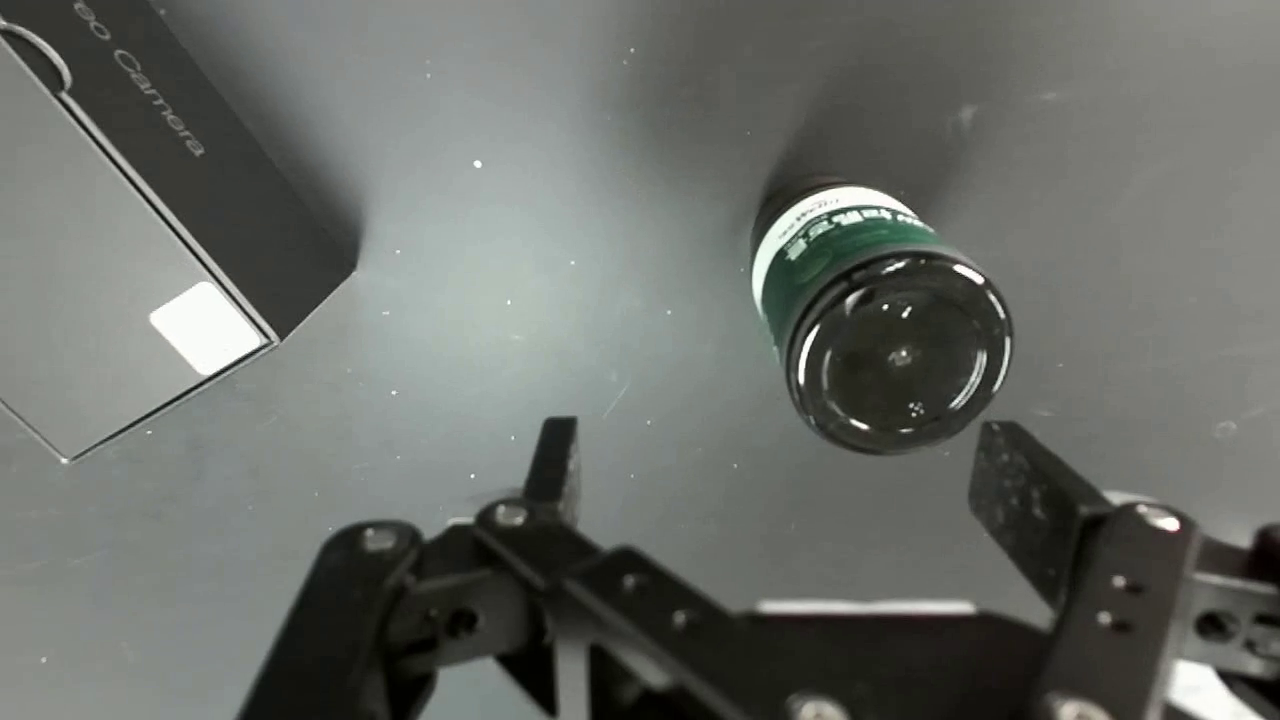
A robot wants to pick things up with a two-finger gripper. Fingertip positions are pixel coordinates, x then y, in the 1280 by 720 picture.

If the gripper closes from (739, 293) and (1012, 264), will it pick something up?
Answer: Yes

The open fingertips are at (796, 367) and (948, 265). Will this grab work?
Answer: No

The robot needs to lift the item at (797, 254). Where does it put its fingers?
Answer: [[755, 392], [996, 235]]

